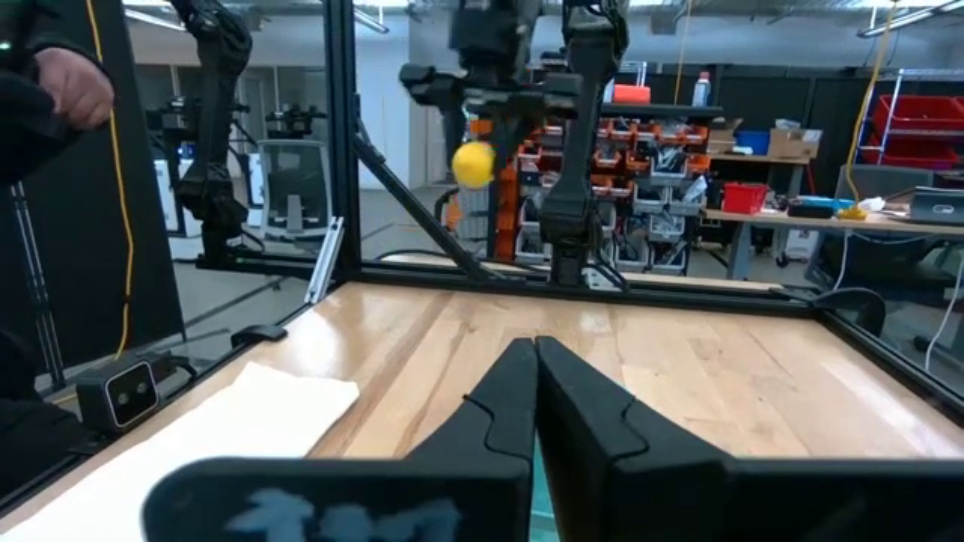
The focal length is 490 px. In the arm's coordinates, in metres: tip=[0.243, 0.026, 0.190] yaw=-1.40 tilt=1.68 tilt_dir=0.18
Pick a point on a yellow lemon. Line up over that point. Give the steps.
Yellow lemon: pixel (473, 160)
Going straight down, the gripper lands: below the picture
Gap right in the picture: about -0.023 m
Gap up in the picture: about 0.372 m
Picture right, in the arm's axes = (cos(yaw), sin(yaw)) = (cos(-1.40), sin(-1.40)) = (0.170, -0.985)
Picture up, in the arm's axes = (-sin(yaw), cos(yaw)) = (0.985, 0.170)
Move = gap right * picture right + gap up * picture up = -0.023 * (0.170, -0.985) + 0.372 * (0.985, 0.170) = (0.363, 0.086) m
Goal = tip + move = (0.243, 0.026) + (0.363, 0.086) = (0.606, 0.112) m
Distance to move = sqrt(0.363^2 + 0.086^2) = 0.373 m
Lined up to begin with (within 0.02 m)? 0.373 >= 0.02, so no
